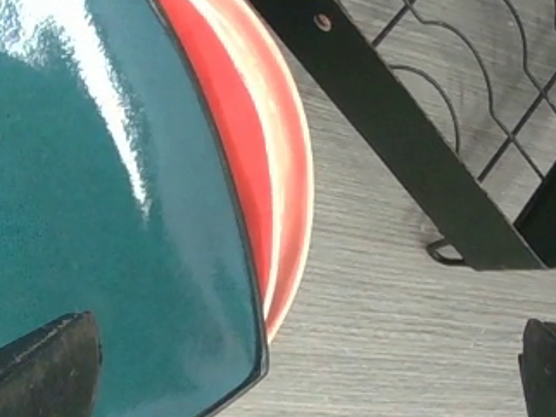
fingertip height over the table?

18.6 centimeters.

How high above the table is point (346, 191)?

0.0 centimeters.

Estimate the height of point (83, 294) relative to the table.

6.5 centimeters.

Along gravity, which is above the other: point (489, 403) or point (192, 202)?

Point (192, 202).

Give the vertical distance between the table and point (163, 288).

7.2 centimeters.

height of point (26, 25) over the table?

6.8 centimeters.

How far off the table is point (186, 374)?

7.4 centimeters.

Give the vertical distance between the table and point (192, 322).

7.4 centimeters.

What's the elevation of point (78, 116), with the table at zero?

6.8 centimeters.

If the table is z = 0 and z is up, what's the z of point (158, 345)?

7.2 centimeters.

